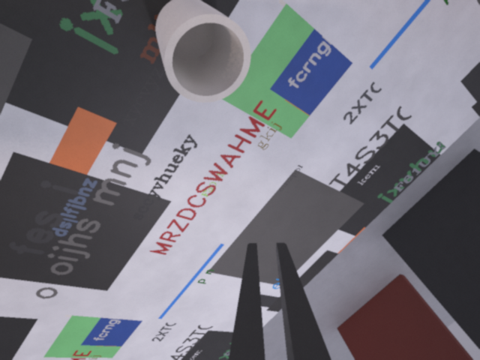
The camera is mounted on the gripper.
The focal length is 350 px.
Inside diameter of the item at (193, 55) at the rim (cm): 4.0
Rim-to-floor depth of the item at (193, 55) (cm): 5.0
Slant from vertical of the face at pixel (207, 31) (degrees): 90
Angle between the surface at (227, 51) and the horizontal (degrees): 86
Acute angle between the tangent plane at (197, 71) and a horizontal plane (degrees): 86
